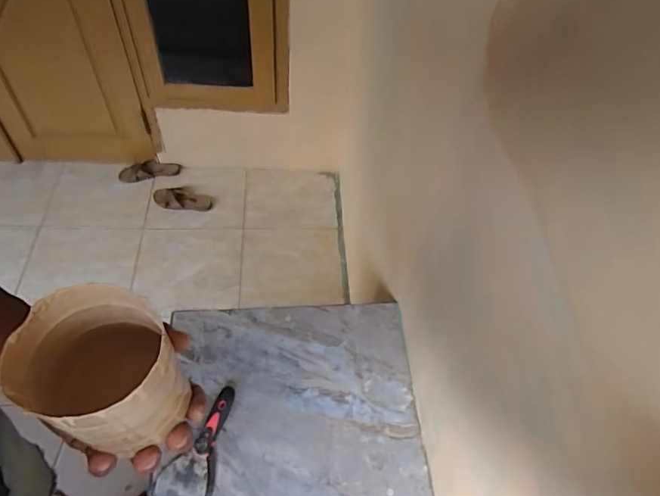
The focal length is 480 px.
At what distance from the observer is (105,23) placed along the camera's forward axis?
1.441 metres

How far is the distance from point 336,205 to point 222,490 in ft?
4.114

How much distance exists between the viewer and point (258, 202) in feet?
6.001

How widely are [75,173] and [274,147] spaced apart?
0.765 metres

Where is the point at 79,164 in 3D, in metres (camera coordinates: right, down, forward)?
(-0.969, -0.322, 1.846)

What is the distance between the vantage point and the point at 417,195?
1.771 meters

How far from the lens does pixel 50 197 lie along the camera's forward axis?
1.768m

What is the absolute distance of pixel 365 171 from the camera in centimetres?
191.1

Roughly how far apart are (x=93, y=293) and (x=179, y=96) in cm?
152.3

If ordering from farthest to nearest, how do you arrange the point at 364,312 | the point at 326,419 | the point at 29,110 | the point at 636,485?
the point at 29,110
the point at 364,312
the point at 326,419
the point at 636,485

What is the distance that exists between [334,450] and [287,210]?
1.103m

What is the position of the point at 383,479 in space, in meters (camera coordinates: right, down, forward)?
(0.095, 0.410, 0.854)

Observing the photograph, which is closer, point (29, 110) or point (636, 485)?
point (636, 485)

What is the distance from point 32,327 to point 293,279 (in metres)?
1.443

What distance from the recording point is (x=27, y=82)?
1.588 metres

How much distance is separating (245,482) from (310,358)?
0.253 m

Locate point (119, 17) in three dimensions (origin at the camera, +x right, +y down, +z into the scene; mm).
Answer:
(-634, -691, 1433)

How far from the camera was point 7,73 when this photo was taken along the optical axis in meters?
1.551

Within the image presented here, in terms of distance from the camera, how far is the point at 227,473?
84.2 centimetres

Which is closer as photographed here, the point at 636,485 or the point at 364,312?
the point at 636,485

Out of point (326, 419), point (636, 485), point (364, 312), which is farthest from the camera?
point (364, 312)

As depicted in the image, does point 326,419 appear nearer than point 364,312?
Yes

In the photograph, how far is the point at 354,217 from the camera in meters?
1.875
